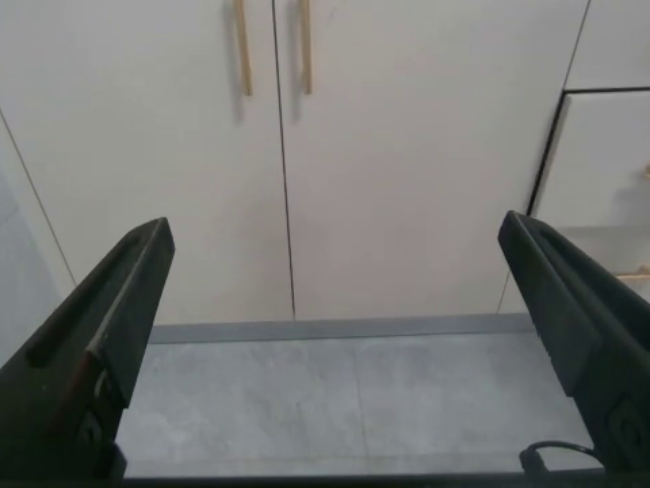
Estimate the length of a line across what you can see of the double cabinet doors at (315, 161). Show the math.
Actual size ≈ 82.2 cm
Opposite edges: (25, 161), (539, 161)
Size in pixels = 539 - 25 = 514 px
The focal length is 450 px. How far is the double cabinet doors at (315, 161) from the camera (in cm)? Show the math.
Distance from the camera = focal length * actual size / size in pixels = 450 * 82.2 / 514 = 72.0 cm
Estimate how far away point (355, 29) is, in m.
0.596
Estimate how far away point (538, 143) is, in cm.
71.2
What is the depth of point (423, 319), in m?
1.011
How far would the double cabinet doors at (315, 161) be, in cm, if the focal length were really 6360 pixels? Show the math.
Distance from the camera = focal length * actual size / size in pixels = 6360 * 82.2 / 514 = 1017.1 cm
